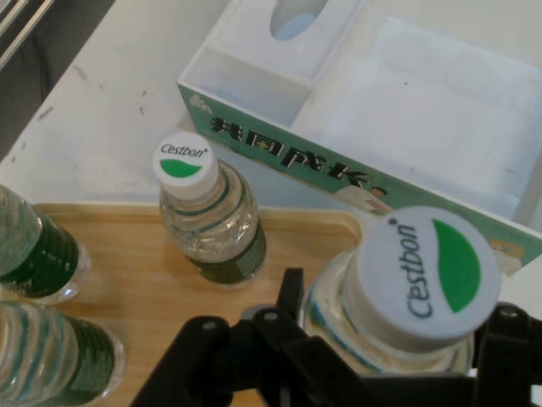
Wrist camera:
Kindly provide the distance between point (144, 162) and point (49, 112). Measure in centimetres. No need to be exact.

About 12 cm apart.

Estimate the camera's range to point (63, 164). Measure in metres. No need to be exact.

0.49 m from the camera.

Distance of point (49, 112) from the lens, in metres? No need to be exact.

It's about 0.51 m away.

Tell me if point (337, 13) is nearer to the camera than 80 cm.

Yes.

